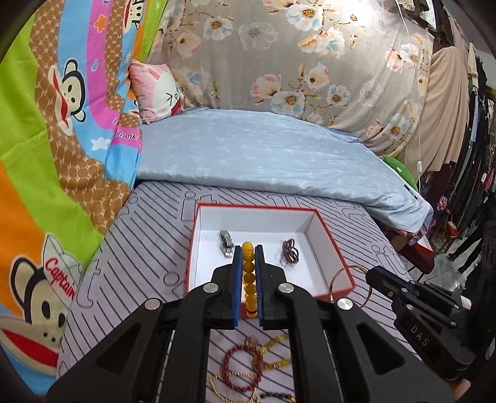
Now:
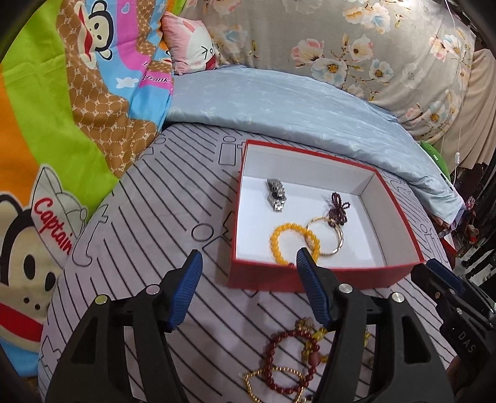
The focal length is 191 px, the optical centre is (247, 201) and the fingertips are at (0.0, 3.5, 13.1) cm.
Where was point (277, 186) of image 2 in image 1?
[226, 237]
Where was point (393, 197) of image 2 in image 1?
[330, 234]
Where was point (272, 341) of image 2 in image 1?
[227, 354]
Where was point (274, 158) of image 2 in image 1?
[222, 214]
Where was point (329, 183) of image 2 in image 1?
[273, 226]
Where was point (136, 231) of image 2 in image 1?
[123, 279]
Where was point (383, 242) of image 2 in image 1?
[325, 271]
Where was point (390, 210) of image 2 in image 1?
[328, 245]
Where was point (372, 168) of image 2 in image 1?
[312, 208]
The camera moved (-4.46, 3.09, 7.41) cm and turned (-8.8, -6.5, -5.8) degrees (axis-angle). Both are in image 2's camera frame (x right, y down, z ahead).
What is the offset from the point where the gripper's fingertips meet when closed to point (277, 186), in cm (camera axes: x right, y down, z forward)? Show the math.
Match in image 1: (226, 237)
Lens distortion: small
Without the rotation = (226, 237) rotated by (8.8, 6.5, 5.8) degrees = (246, 206)
Shift in x = 246 − 277 = -31 px
Pixels from centre = 246 − 247 = -1 px
Depth = (focal length × move right − pixels from centre × move ahead) / shift = (191 × (-4.46) − (-1) × 7.41) / (-31) = (-851.86 − (-7.41)) / (-31) = -844.45 / (-31) = 27.2 cm
Right of the camera = (x − centre x) × depth / focal length = (277 − 247) × 27.2 / 191 = 4.3 cm
Down from the camera = (y − centre y) × depth / focal length = (186 − 201) × 27.2 / 191 = -2.1 cm
Offset = (right, down, depth) − fingertips = (4.3, -2.1, 27.2) − (0.0, 3.5, 13.1) = (4.3, -5.6, 14.1) cm
Would the fingertips close on that exact spot? no
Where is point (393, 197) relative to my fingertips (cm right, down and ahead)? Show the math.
Match in image 1: (330, 234)
Lens distortion: too large to triangulate
Depth by eye ≈ 22.5 cm
Right of the camera ≈ 21.8 cm
Down from the camera ≈ -0.5 cm
Offset = (right, down, depth) − fingertips = (21.8, -0.5, 22.5) − (0.0, 3.5, 13.1) = (21.8, -4.0, 9.4) cm
Would the fingertips close on that exact spot? no
